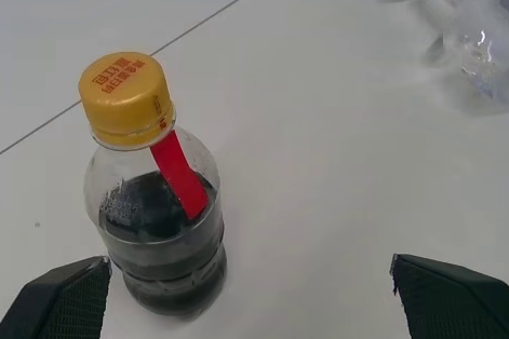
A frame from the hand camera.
breadth of the yellow cap located at (123, 87):
1 inch
the red label strip depth from viewpoint:
6 inches
the bottle located at (151, 184) measured width:
2 inches
the yellow cap located at (123, 87) compared to the bottle located at (151, 184), nearer:
the yellow cap
